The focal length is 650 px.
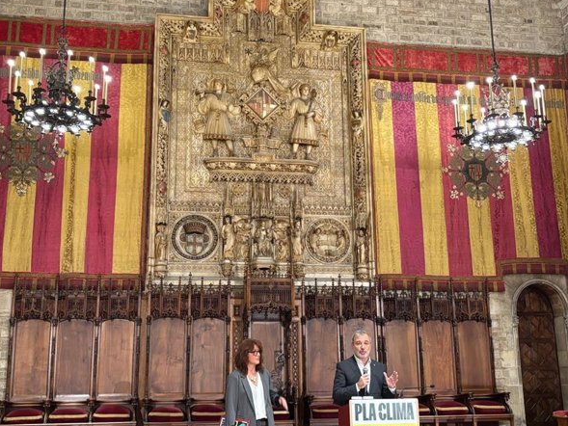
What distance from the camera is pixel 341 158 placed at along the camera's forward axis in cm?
1306

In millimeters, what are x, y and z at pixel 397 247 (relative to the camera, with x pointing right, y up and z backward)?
(2215, -667, -12684)

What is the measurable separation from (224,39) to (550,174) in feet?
23.7

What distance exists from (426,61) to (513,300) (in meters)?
5.21

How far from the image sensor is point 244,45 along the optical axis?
1320 centimetres

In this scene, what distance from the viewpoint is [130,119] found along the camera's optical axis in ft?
40.7

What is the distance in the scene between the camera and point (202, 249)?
12.2 meters

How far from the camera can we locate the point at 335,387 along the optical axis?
5.59 m

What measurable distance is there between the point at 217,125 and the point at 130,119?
167cm

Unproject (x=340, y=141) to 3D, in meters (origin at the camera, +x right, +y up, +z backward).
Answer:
(1.15, 1.45, -13.14)

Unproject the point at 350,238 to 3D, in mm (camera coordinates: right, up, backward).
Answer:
(1296, -498, -12669)

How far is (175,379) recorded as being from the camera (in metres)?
11.1

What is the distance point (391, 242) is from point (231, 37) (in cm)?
524

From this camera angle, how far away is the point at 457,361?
11.9 metres

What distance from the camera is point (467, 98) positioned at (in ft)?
44.9

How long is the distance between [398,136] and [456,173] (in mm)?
1400

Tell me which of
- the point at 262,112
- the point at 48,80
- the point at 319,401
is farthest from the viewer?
the point at 262,112

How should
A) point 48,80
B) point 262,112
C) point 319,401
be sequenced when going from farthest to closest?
point 262,112
point 319,401
point 48,80

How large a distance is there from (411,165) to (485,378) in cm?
431

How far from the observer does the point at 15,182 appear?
11.7m

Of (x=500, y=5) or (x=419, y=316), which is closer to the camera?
(x=419, y=316)

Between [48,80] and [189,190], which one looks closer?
[48,80]
